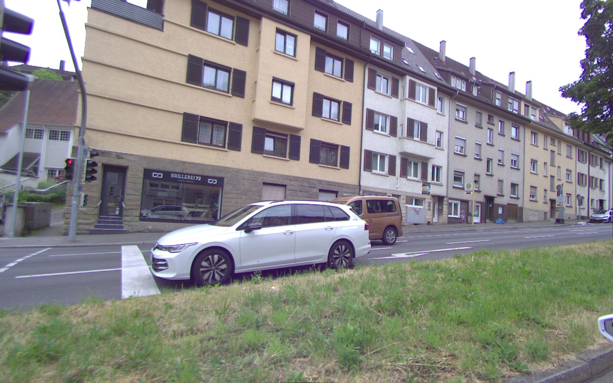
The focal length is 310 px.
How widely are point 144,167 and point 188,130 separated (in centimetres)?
287

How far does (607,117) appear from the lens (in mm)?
10734

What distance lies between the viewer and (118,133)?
49.2 ft

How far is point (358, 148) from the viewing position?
2256 cm

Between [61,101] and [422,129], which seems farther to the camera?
[61,101]

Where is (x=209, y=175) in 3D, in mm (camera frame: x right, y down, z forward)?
(-5418, -956, 17157)

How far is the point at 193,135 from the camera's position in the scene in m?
16.7

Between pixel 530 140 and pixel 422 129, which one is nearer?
pixel 422 129

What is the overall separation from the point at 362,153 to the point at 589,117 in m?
13.2

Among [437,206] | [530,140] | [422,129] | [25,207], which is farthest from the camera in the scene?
[530,140]

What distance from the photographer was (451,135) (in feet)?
92.6

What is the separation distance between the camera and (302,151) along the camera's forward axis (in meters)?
20.2

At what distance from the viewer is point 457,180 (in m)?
28.9

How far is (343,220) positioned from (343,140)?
51.5 feet

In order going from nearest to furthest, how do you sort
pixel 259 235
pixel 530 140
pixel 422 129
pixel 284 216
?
pixel 259 235, pixel 284 216, pixel 422 129, pixel 530 140

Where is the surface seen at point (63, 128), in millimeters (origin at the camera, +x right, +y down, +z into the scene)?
(-30505, -7797, 39055)

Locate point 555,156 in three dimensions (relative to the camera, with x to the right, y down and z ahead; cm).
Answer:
(3036, -444, 3870)

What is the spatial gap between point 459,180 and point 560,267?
2515cm

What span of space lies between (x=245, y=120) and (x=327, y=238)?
13.5m

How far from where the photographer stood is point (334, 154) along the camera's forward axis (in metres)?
22.0

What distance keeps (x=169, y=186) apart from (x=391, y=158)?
16.0m

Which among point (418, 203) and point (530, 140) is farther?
point (530, 140)

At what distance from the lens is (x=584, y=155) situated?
43163mm
